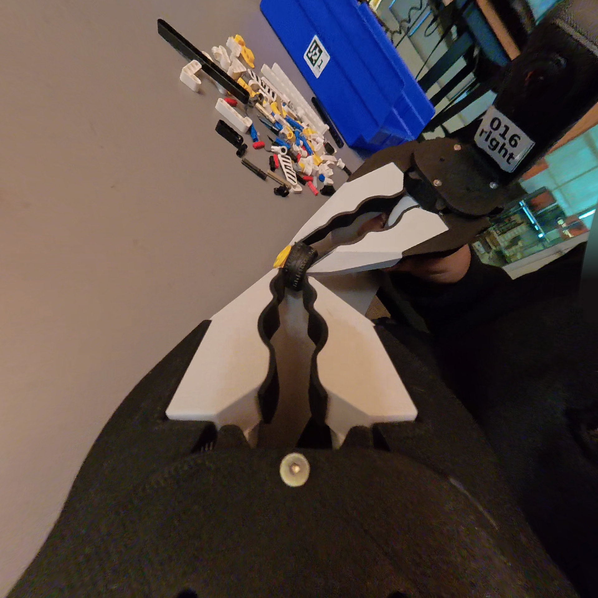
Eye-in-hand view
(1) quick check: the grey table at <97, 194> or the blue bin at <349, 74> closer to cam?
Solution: the grey table
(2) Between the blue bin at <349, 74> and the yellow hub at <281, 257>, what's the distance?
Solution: approximately 36.0 cm
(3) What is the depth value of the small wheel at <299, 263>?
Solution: approximately 15.1 cm
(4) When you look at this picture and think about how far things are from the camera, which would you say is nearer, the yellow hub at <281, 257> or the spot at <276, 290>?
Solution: the spot at <276, 290>
